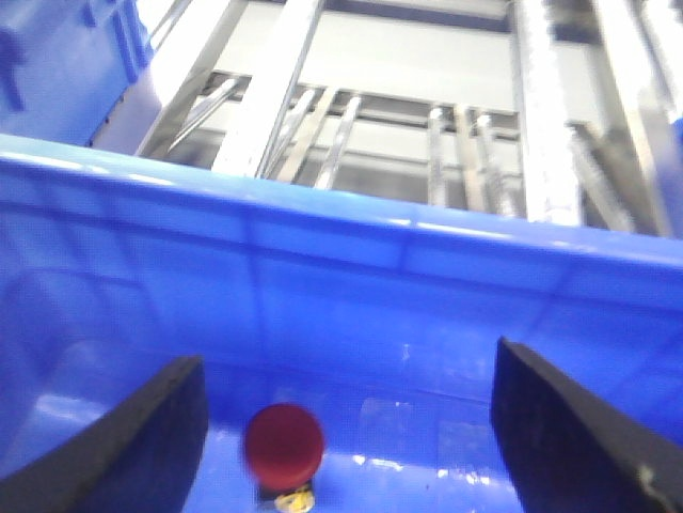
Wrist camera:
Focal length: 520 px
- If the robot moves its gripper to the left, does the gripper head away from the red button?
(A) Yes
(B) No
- B
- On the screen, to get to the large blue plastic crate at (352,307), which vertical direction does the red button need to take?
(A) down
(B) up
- B
